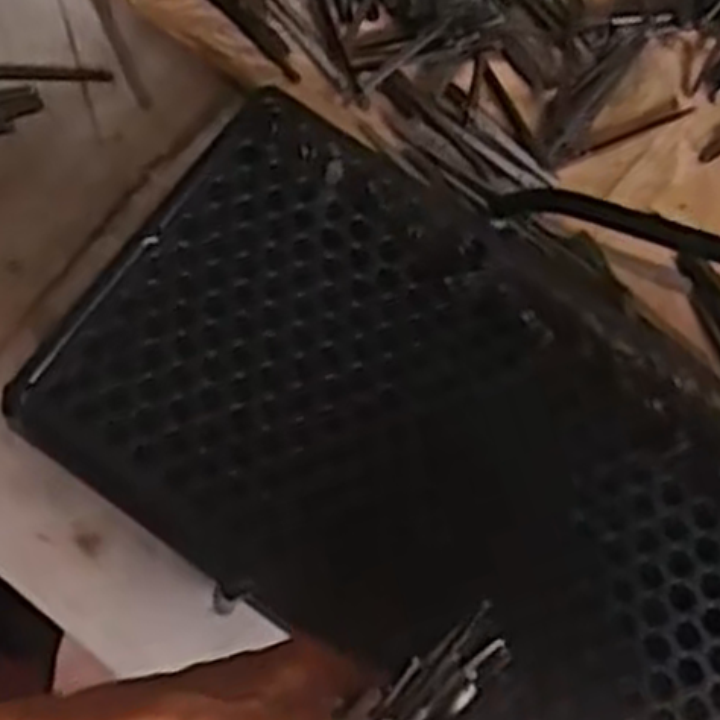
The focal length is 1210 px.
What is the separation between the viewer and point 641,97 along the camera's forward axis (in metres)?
0.513

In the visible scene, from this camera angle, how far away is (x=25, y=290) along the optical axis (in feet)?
1.512

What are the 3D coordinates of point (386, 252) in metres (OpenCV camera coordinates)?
(0.009, -0.037, 0.416)

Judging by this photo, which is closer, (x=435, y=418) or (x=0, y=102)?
(x=435, y=418)

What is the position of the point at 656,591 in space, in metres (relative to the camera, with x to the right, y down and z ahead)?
(0.091, 0.070, 0.395)

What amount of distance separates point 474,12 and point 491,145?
6.1 centimetres

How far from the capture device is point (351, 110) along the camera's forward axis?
1.621 ft

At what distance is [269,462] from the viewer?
0.393 meters

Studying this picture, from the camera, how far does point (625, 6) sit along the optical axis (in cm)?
52.8

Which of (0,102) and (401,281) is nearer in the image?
(401,281)

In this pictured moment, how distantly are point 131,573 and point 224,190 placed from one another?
5.61 inches

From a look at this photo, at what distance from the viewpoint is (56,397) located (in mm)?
383

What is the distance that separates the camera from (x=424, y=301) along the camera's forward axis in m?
0.408

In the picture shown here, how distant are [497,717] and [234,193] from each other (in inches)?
7.29

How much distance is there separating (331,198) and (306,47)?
0.369ft

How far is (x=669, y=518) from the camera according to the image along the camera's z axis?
39.9cm

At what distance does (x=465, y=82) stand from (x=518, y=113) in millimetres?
26

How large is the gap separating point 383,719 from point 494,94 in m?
0.275

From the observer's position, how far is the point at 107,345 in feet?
1.284

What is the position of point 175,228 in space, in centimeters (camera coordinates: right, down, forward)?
(-6.3, -4.5, 40.4)
